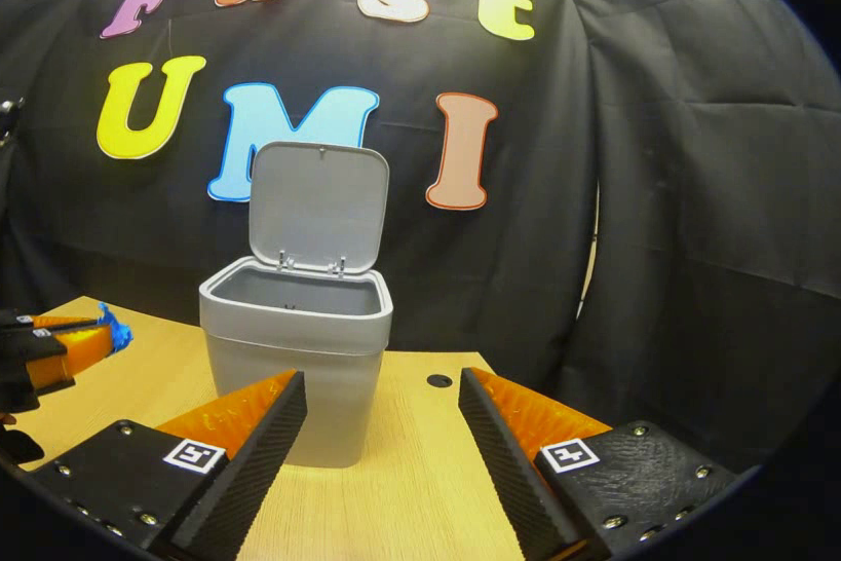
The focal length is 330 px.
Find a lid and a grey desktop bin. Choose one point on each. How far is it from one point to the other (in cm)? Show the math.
Lid: at (319, 188), depth: about 44.5 cm
Grey desktop bin: at (314, 258), depth: about 47.8 cm
Offset in the image plane: about 11.4 cm
Depth offset = 47.8 - 44.5 = 3.3 cm
Straight-line distance = sqrt(offset in the image plane^2 + depth offset^2) = sqrt(11.4^2 + 3.3^2) = 11.9 cm
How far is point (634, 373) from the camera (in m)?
0.519
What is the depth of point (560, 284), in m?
0.740
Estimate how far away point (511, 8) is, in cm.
66.4
